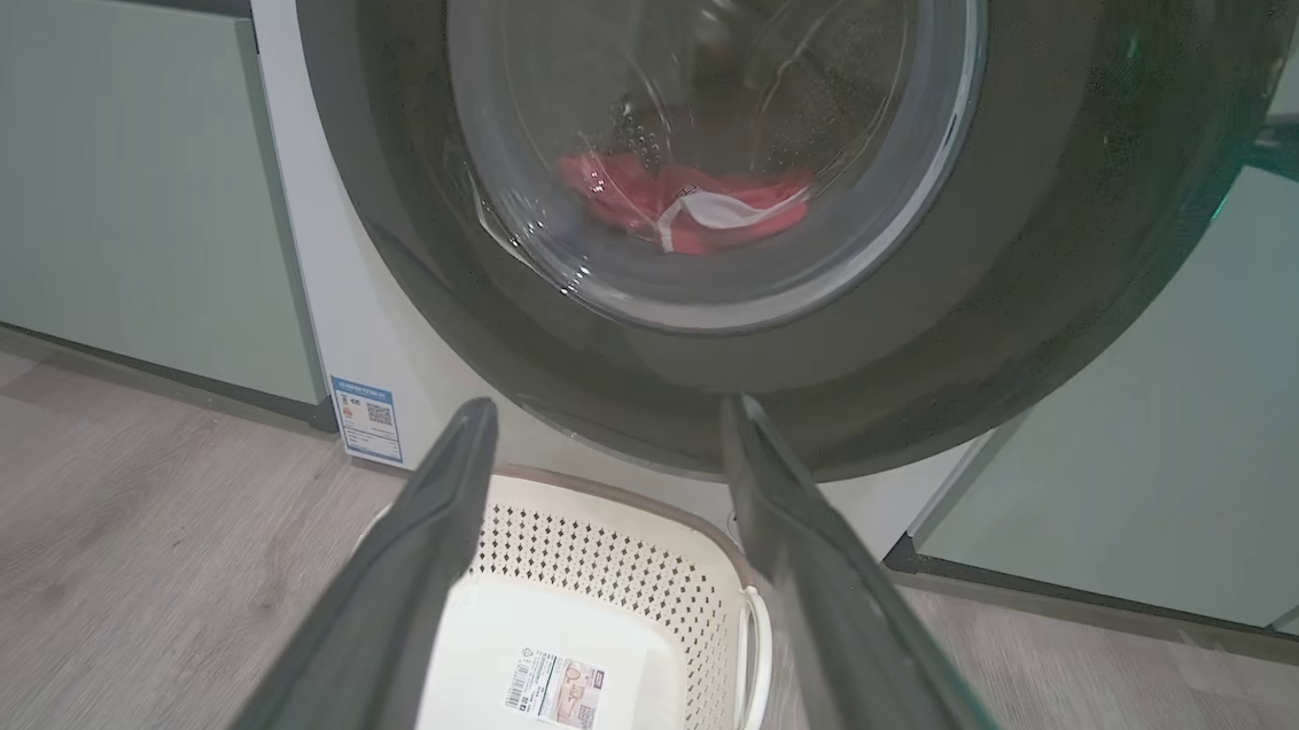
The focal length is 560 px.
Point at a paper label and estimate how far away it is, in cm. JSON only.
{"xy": [558, 685], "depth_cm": 53.1}
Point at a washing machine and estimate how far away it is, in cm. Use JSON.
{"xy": [817, 178], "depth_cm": 42.2}
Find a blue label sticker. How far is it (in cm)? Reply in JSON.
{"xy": [364, 402], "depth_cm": 61.1}
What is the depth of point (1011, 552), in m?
0.587
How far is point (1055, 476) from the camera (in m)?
0.517
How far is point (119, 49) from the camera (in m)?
0.428
